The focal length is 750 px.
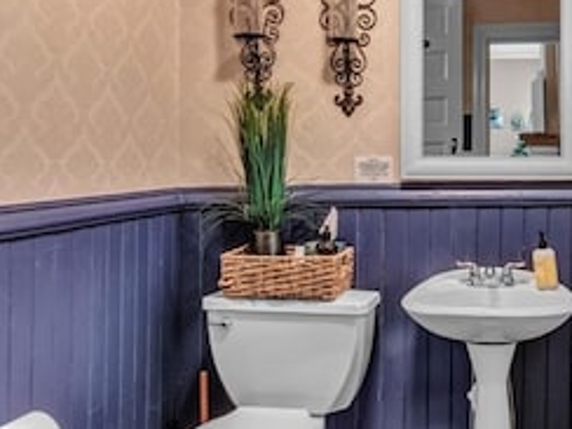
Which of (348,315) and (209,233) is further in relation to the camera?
(209,233)

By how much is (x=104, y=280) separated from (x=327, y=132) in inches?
34.0

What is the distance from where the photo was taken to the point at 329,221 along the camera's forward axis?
8.08 ft

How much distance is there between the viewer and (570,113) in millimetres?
2323

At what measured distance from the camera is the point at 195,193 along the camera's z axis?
264 cm

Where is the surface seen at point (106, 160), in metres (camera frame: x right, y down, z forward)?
(-0.50, -0.16, 2.23)

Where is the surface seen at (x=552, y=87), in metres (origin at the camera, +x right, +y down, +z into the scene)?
(0.86, -0.41, 2.33)

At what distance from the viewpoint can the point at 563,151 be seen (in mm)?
2338

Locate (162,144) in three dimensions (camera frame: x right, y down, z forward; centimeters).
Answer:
(-40, -24, 256)

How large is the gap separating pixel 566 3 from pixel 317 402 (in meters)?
1.46

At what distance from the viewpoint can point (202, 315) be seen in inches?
104

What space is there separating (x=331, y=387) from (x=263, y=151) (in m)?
0.74

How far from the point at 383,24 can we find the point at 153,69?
0.77 meters

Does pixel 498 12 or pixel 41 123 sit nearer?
pixel 41 123

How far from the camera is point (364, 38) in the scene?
97.6 inches

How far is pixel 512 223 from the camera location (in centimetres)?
238

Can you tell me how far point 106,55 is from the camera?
2217 mm

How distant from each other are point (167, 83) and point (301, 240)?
0.70 m

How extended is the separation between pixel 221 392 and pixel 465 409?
2.68 feet

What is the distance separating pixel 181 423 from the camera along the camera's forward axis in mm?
2639
